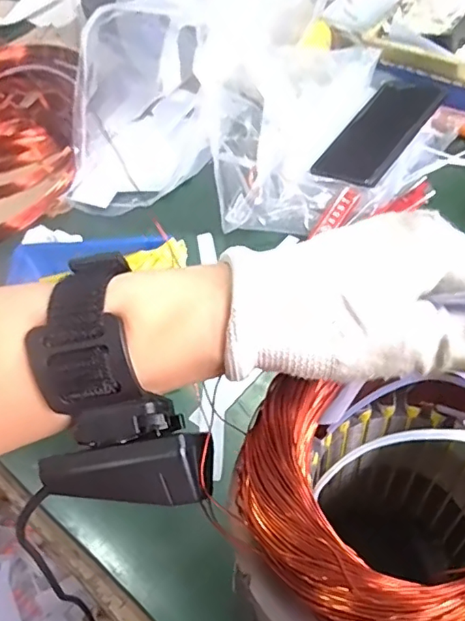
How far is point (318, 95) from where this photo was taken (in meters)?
0.701

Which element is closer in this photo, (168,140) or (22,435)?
(22,435)

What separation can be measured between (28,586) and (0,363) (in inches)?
34.26

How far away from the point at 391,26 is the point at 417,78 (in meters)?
0.066

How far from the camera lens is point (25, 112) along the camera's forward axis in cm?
77.6

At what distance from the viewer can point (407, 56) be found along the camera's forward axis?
26.61 inches

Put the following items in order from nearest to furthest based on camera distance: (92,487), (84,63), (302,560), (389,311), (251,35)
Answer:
(302,560) → (389,311) → (92,487) → (84,63) → (251,35)

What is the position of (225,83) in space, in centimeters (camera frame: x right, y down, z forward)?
(-0.6, -26.6, 73.3)

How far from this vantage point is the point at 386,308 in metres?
0.189

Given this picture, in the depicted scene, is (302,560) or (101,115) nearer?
(302,560)

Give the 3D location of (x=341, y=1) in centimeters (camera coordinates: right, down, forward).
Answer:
(15.5, -41.3, 84.4)

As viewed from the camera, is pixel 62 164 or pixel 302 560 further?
pixel 62 164

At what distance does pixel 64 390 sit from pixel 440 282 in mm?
143

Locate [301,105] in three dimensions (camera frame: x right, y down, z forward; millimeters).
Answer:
(85, -234, 705)

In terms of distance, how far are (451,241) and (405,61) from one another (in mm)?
553

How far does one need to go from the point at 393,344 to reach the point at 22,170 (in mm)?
655

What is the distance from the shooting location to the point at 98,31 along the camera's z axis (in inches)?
23.76

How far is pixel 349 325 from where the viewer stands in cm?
18.6

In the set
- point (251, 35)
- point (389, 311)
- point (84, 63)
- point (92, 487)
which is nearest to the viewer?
point (389, 311)

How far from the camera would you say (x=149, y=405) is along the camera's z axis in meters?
0.214

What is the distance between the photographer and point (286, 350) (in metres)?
0.191

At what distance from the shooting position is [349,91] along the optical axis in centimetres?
69.3

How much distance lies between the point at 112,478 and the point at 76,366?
5.3 centimetres
